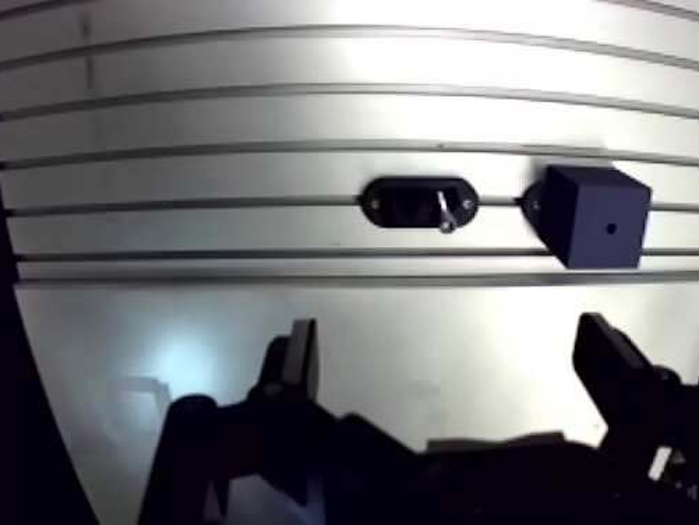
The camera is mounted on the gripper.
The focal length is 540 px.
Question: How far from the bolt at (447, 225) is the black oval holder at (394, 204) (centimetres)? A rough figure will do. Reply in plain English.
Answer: About 5 cm.

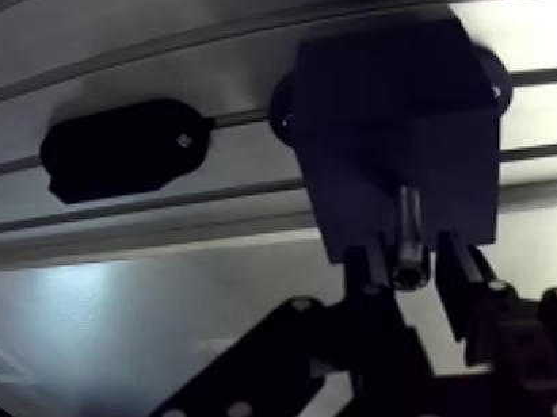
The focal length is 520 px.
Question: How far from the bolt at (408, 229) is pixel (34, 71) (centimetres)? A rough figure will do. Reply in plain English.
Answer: About 21 cm.

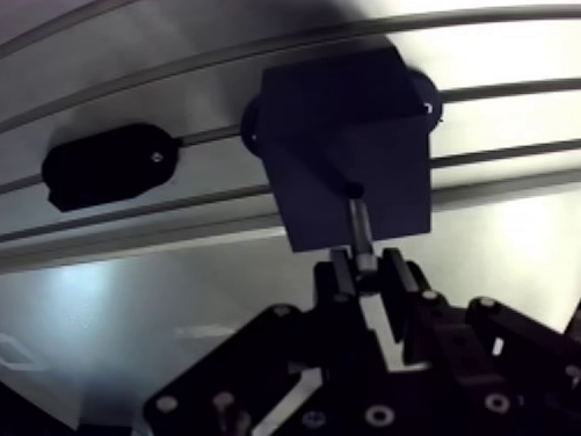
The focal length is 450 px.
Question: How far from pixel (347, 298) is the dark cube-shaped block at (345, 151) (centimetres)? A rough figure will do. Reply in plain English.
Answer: About 8 cm.

